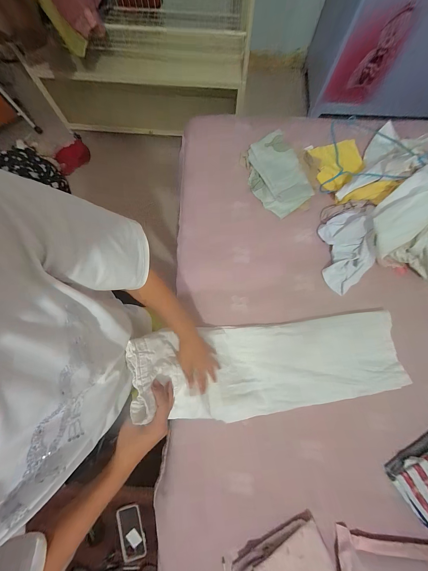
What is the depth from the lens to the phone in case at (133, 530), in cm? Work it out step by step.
Edge pixels: (126, 505), (135, 561)
Actual span across the line of sight: about 18.9 cm
Apparent span = sqrt((135 - 126)^2 + (561 - 505)^2) = 57 px
Focal length: about 220 px
Distance = focal length * actual span / apparent span = 220 * 18.9 / 57 = 72.9 cm
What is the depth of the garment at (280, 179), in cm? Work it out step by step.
Edge pixels: (256, 142), (296, 210)
Actual span across the line of sight: about 28.6 cm
Apparent span = sqrt((296 - 256)^2 + (210 - 142)^2) = 79 px
Distance = focal length * actual span / apparent span = 220 * 28.6 / 79 = 79.6 cm
